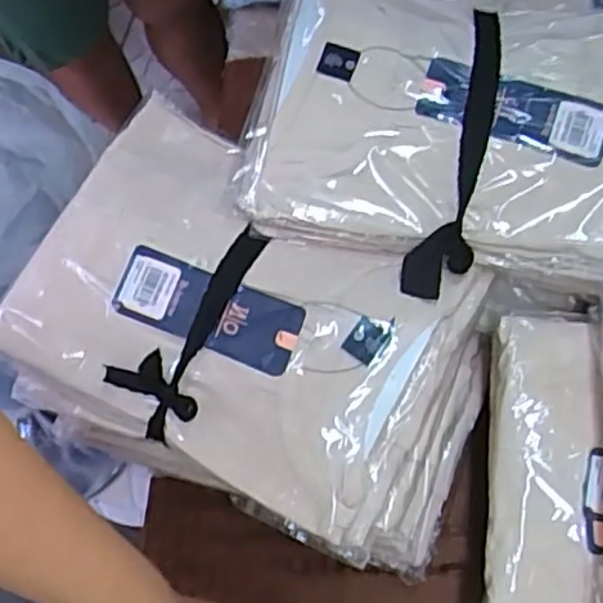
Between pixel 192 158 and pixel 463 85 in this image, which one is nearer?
pixel 463 85

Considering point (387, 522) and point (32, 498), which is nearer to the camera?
point (32, 498)

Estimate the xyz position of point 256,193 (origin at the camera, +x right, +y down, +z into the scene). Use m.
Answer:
(-0.029, -0.069, 0.477)

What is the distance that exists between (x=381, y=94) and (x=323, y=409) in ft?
0.672

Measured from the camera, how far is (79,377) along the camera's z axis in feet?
1.570

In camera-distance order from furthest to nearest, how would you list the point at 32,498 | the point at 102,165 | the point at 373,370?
the point at 102,165 > the point at 373,370 > the point at 32,498

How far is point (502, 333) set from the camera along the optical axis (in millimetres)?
495

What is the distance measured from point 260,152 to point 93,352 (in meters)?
0.169

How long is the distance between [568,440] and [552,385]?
0.121 ft

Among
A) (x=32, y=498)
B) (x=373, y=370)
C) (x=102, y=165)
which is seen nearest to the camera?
(x=32, y=498)

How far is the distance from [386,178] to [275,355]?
13.2 centimetres

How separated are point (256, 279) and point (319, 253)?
0.046 m

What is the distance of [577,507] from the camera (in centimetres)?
46.0

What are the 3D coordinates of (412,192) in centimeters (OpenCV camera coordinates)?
(7.0, -6.9, 46.8)

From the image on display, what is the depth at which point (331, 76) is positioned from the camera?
1.600 feet

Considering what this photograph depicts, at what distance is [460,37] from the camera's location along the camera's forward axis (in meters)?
0.497

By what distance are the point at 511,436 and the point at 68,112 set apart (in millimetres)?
519

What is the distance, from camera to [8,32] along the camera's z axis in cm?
106.4

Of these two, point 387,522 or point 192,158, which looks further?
point 192,158

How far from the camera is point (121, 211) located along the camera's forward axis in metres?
0.493

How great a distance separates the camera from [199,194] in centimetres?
50.1

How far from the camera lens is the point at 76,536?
371 mm

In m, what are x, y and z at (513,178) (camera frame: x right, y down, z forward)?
(0.135, -0.078, 0.465)
